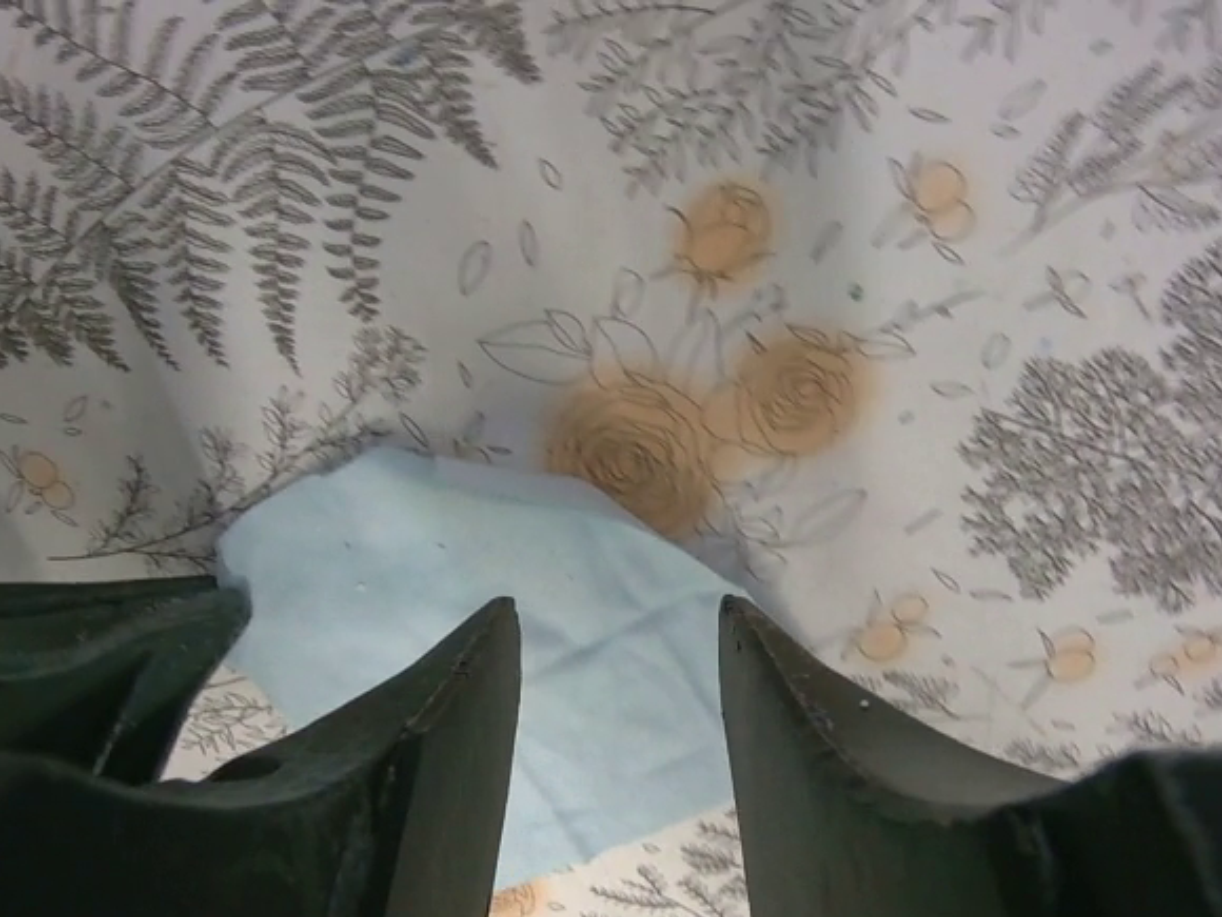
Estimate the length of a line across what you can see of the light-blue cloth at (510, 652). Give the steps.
Real size ≈ 14.1 cm
Endpoints: (295, 483), (706, 806)
Size in pixels = √((706 - 295)² + (806 - 483)²) = 523 px
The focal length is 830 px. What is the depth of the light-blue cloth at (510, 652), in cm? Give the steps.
Distance from the camera = focal length × real size / size in pixels = 830 × 14.1 / 523 = 22.4 cm
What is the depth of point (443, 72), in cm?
17.1
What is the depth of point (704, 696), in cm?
21.9
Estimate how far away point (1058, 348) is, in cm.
18.0
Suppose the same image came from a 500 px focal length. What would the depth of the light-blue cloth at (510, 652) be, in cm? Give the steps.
Distance from the camera = focal length × real size / size in pixels = 500 × 14.1 / 523 = 13.5 cm
